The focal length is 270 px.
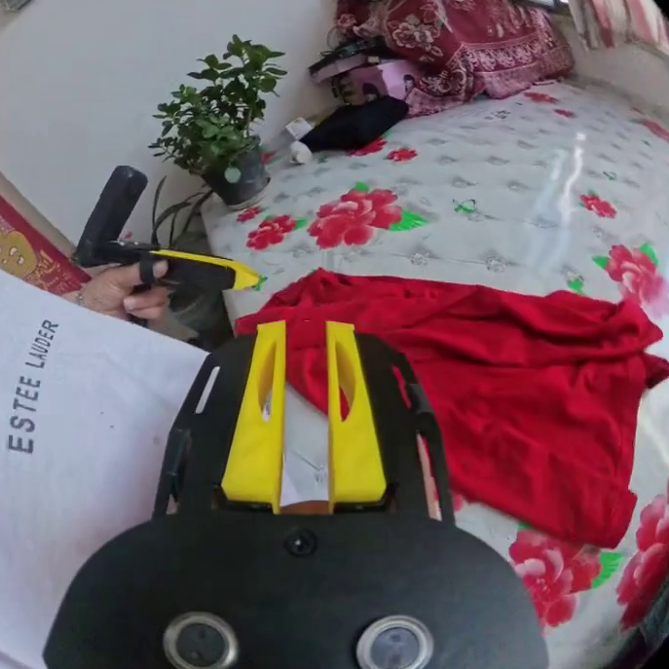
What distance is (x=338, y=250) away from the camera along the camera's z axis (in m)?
0.507

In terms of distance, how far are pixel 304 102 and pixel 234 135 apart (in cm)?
76.0

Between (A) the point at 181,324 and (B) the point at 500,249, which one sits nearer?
(B) the point at 500,249

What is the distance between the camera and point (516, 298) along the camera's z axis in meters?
0.329

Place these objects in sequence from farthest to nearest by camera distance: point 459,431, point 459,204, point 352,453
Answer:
point 459,204, point 459,431, point 352,453

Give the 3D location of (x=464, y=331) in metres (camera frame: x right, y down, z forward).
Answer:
(0.169, -0.004, 0.339)

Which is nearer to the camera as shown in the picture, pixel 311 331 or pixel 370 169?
pixel 311 331

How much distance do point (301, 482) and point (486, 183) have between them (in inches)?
24.94

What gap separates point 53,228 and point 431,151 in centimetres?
168.9

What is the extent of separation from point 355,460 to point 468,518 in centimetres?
26.1

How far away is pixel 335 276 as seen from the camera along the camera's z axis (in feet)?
1.482

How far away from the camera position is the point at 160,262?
20.9 centimetres

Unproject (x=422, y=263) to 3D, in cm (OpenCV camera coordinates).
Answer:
(14.4, -11.3, 42.5)

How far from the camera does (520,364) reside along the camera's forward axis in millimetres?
294

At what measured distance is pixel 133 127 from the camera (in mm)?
730

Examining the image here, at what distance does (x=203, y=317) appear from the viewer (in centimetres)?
115.4

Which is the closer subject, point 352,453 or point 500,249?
point 352,453

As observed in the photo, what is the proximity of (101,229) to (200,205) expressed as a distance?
1010 millimetres

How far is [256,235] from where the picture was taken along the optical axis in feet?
2.123

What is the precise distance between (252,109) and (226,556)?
867 mm

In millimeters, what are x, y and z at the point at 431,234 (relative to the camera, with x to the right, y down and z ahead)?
(176, -174, 453)

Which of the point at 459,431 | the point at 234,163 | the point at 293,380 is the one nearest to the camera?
the point at 459,431

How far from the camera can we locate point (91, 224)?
183 mm
